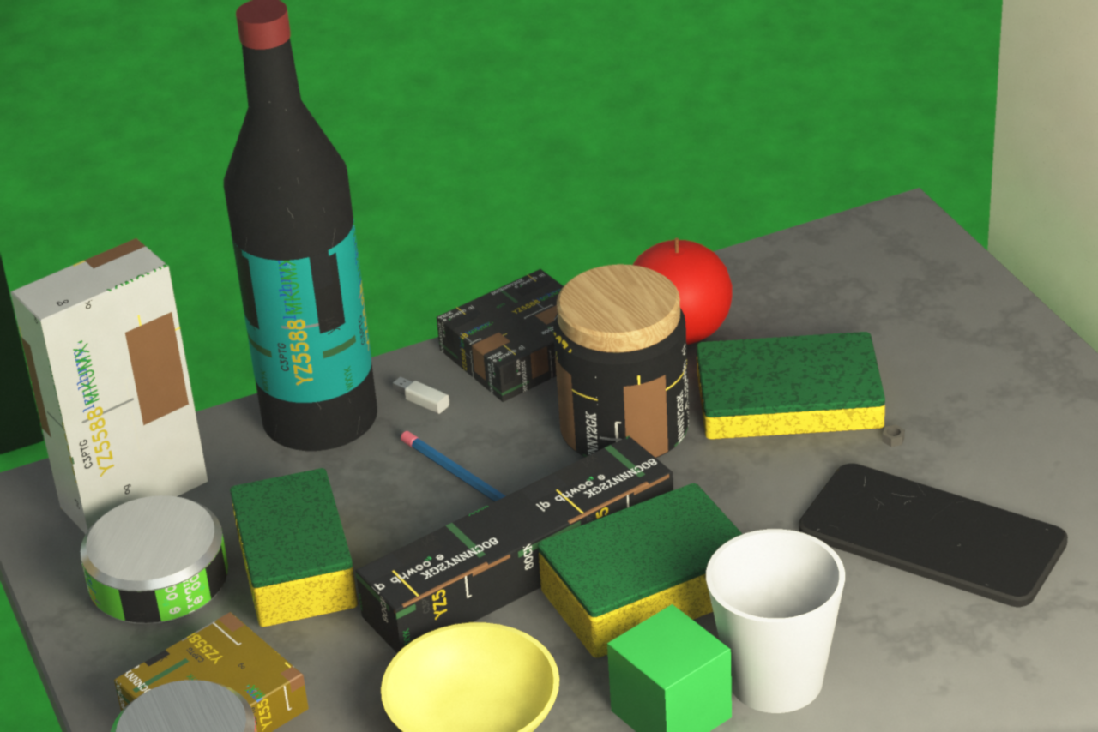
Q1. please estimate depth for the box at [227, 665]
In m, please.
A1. Somewhere near 1.40 metres.

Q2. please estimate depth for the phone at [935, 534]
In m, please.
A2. Somewhere near 1.49 metres.

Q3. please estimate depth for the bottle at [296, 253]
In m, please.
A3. Somewhere near 1.51 metres.

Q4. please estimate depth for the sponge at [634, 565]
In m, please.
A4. Somewhere near 1.44 metres.

